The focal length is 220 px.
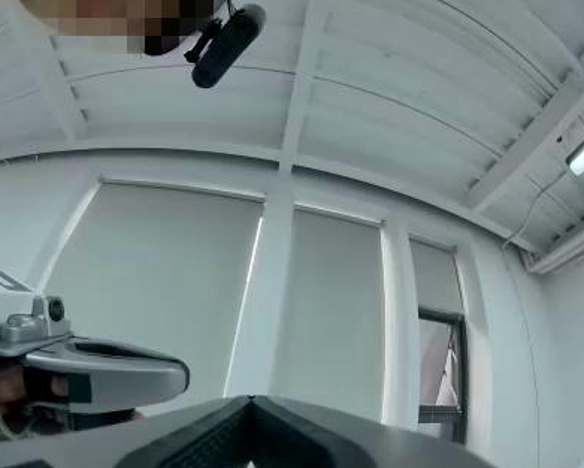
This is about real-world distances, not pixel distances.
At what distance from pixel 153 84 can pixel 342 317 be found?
1992 mm

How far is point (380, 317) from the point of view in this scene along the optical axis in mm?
1417

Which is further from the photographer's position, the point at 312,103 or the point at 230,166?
the point at 230,166

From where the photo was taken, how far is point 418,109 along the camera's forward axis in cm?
139.2

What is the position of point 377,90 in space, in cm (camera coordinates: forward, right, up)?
(134.7, 53.8, 90.0)

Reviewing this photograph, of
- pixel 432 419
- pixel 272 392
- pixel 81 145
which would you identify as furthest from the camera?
pixel 81 145

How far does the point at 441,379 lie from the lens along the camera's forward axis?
1.504 metres

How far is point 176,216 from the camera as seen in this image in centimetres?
154.0

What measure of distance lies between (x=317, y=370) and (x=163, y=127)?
199.8cm

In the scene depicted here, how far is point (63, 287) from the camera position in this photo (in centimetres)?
104.9

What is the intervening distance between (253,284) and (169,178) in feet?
3.738

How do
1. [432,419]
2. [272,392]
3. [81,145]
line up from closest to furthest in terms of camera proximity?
[272,392] < [432,419] < [81,145]

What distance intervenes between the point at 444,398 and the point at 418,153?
75.02 inches

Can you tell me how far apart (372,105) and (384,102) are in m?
0.077

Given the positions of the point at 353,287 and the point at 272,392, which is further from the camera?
the point at 353,287

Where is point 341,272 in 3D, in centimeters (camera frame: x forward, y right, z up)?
(153.7, 34.0, -25.7)

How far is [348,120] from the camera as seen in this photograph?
1.529m

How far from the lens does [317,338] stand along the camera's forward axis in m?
1.246

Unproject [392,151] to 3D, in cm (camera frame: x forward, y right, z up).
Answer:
(166.3, 73.9, 61.9)

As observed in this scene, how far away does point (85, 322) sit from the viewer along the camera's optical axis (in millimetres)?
976

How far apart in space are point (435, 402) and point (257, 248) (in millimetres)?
1887

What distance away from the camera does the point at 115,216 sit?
56.79 inches

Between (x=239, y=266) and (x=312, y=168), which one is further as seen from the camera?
(x=312, y=168)
